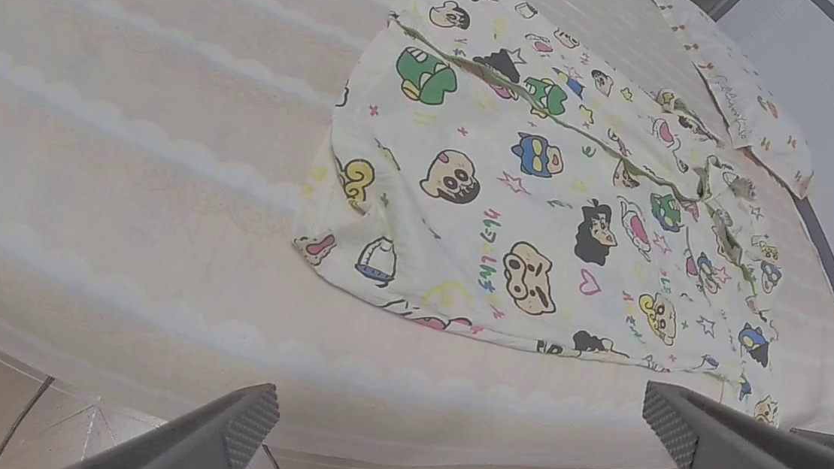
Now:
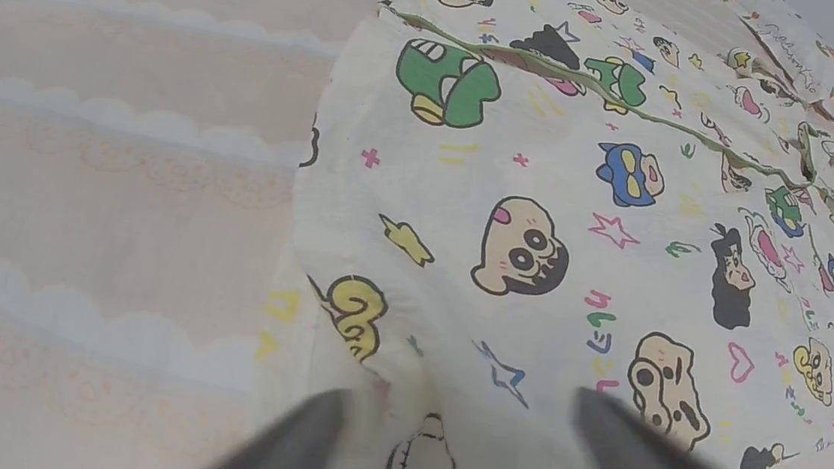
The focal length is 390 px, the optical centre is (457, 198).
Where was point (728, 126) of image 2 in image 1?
[633, 143]
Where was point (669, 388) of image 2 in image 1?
[530, 276]
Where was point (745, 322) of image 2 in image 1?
[600, 263]
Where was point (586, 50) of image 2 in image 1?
[528, 71]
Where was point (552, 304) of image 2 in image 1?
[463, 209]
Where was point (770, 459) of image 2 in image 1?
[599, 345]
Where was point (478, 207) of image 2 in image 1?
[430, 150]
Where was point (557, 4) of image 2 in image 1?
[518, 34]
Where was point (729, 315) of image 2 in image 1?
[587, 254]
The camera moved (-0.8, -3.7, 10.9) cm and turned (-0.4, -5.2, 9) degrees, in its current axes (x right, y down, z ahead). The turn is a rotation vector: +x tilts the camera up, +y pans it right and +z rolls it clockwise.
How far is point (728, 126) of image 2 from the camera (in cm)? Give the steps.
Same point in image 1: (633, 143)
Lens distortion: too large to triangulate
Depth: about 29.6 cm
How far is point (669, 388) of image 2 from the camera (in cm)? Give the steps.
Same point in image 1: (530, 276)
Lens distortion: too large to triangulate
Depth: about 13.4 cm
